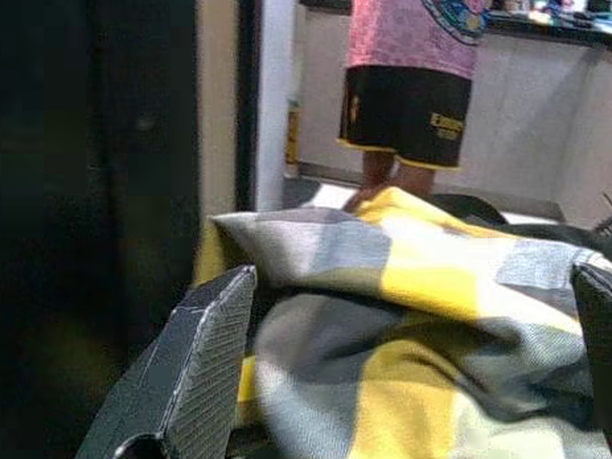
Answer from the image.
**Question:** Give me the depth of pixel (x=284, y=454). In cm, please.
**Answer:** around 19.3 centimetres

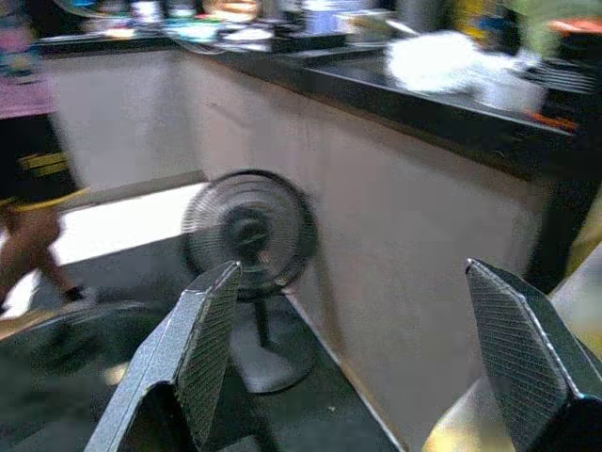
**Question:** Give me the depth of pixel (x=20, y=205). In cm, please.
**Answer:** around 103.5 centimetres

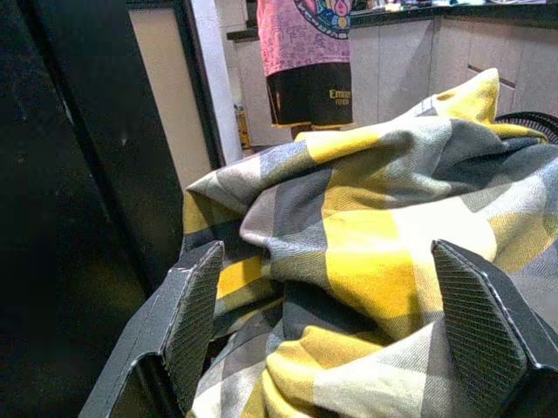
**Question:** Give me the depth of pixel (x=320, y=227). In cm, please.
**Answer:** around 17.8 centimetres

